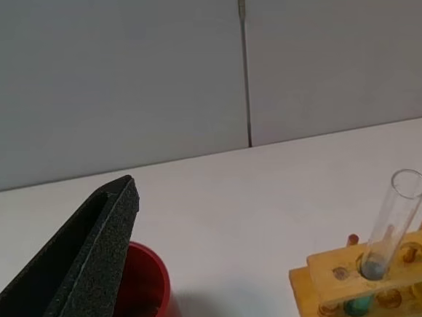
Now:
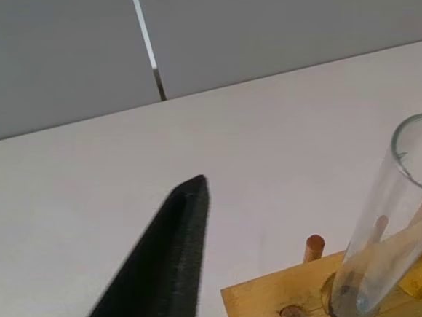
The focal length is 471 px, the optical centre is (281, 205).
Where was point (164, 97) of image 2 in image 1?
[251, 144]
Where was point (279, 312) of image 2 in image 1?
[332, 270]
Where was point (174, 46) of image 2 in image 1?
[264, 112]
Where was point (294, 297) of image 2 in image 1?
[341, 263]
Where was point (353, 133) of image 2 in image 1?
[380, 177]
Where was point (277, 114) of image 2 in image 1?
[328, 161]
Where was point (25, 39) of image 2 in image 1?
[176, 105]
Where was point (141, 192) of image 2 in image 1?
[235, 206]
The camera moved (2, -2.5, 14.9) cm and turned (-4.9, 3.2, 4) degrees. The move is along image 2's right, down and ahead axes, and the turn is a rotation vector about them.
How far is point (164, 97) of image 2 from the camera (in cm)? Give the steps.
Same point in image 1: (251, 144)
Lens distortion: small
Without the rotation = (251, 144) rotated by (4.9, -3.2, -4) degrees = (218, 105)
Disparity in x = 218 - 164 = 54 px
Pixels from centre = 218 - 281 = -63 px
Depth = (focal length × move right - pixels from centre × move ahead) / disparity = (471 × 2 - (-63) × 14.9) / 54 = (942 - (-938.7)) / 54 = 1880.7 / 54 = 34.8 cm
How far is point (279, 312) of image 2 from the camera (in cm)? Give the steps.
Same point in image 1: (332, 270)
Lens distortion: small
Without the rotation = (332, 270) rotated by (4.9, -3.2, -4) degrees = (308, 226)
Disparity in y = 226 - 312 = -86 px
Pixels from centre = 226 - 205 = 21 px
Depth = (focal length × move down - pixels from centre × move ahead) / disparity = (471 × (-2.5) - 21 × 14.9) / (-86) = (-1177.5 - 312.9) / (-86) = -1490.4 / (-86) = 17.3 cm
